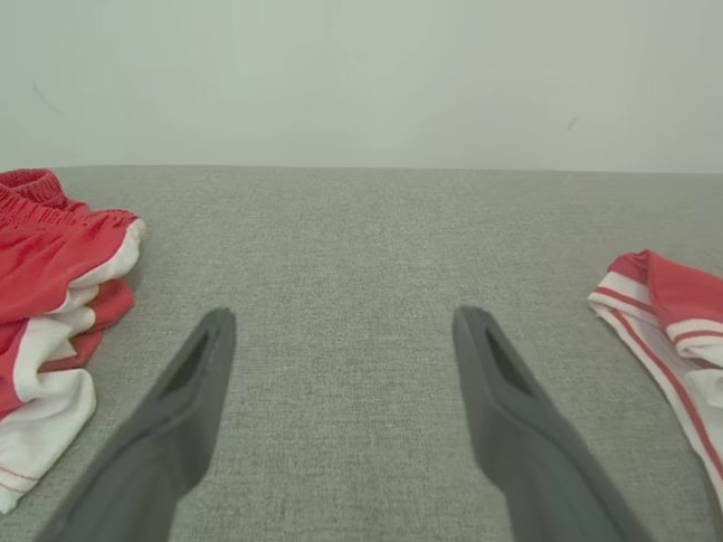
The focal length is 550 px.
### whats closer to the camera the surface at (186,203) or the surface at (191,534)
Return JSON.
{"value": "surface at (191,534)"}

### Let me know the depth of the surface at (684,146). Use cm. Roughly is fine. Return JSON.
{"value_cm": 64}

### What's the z-distance of the surface at (698,154) from the camera? Use cm. Roughly is fine. Return JSON.
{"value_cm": 65}

### the depth at the surface at (433,457)? Use cm. Roughly is fine. Return JSON.
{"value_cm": 20}

### Work out how far the surface at (103,510) is from the camera's viewpoint. Use cm. Roughly is fine. Return JSON.
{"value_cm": 6}

### Measure how far the surface at (103,510) and the surface at (191,534) are from each other. Use cm. Roughly is fine. Return JSON.
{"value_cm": 13}

